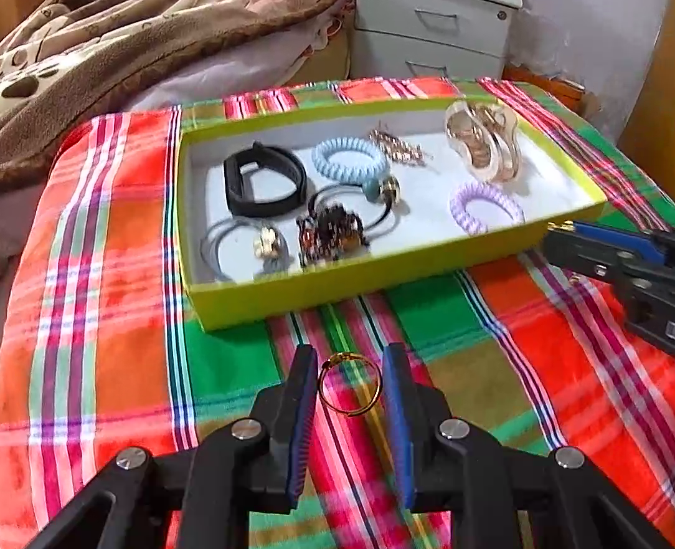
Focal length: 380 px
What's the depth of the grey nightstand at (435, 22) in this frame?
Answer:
About 740 millimetres.
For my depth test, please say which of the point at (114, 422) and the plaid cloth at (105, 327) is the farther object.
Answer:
The plaid cloth at (105, 327).
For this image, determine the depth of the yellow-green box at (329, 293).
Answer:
About 190 millimetres.
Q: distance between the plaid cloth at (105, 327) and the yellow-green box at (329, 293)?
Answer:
About 124 millimetres.
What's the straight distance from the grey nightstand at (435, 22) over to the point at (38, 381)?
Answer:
About 960 millimetres.
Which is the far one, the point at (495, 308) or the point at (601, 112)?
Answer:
The point at (601, 112).
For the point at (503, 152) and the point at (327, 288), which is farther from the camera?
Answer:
The point at (503, 152).
